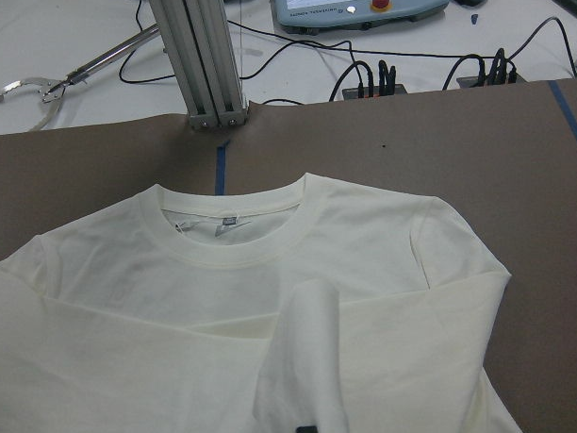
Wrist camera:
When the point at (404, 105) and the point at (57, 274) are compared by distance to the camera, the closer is the point at (57, 274).
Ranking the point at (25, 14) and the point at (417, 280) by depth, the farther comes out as the point at (25, 14).
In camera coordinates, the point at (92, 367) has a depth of 15.2 in.
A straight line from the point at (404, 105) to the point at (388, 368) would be 12.2 in long.
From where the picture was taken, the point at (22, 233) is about 18.4 in away.
